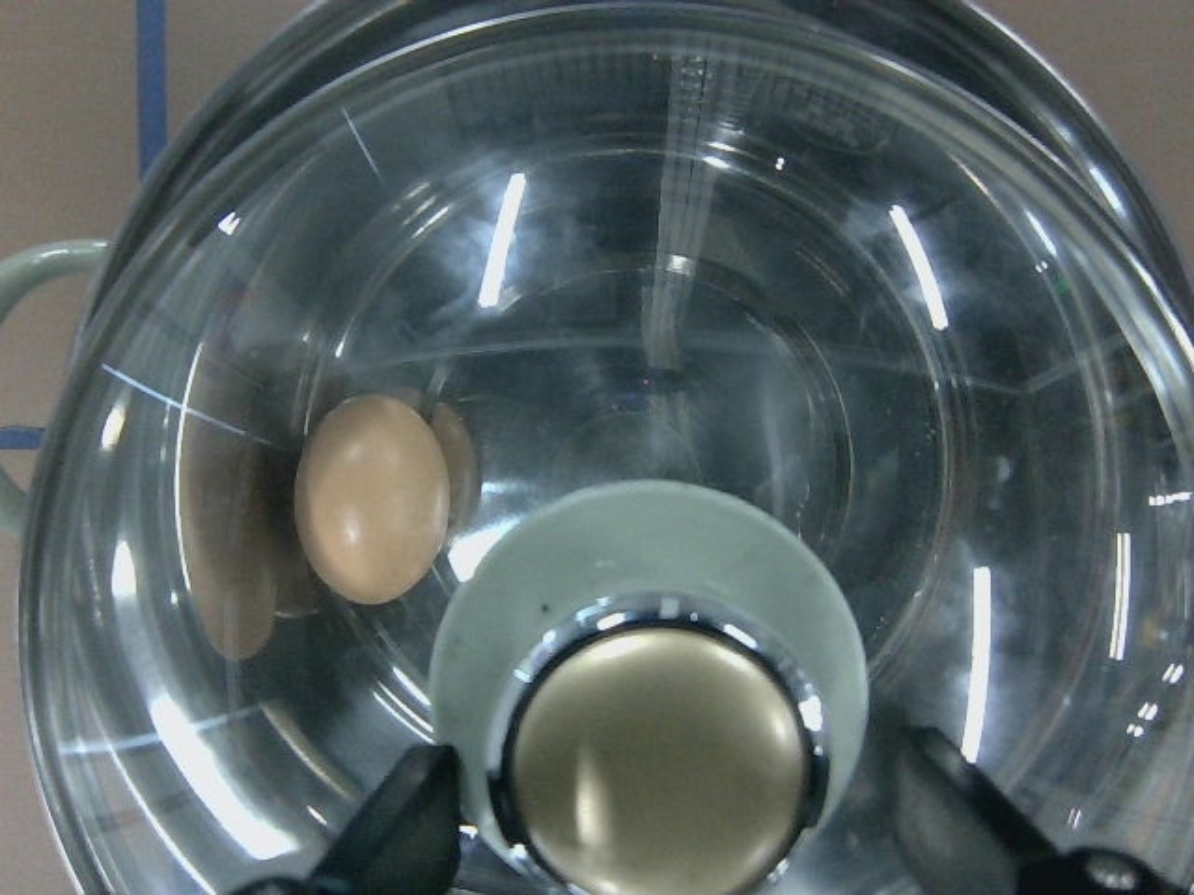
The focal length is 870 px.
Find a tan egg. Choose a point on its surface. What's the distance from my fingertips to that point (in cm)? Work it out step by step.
Where the fingertips would meet: at (664, 759), depth: about 16.0 cm
Tan egg: at (370, 485), depth: about 23.0 cm
Forward = object depth - fingertip depth = 23.0 - 16.0 = 7.0 cm
Right of the fingertips: about -7.3 cm
Down from the fingertips: about -4.8 cm
Straight-line distance = sqrt(forward^2 + right^2 + down^2) = sqrt(7.0^2 + (-7.3)^2 + (-4.8)^2) = 11.2 cm
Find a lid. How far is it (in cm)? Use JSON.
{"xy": [715, 250], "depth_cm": 25.3}
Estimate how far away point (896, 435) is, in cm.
25.5
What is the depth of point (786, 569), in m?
0.144
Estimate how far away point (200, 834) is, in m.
0.184
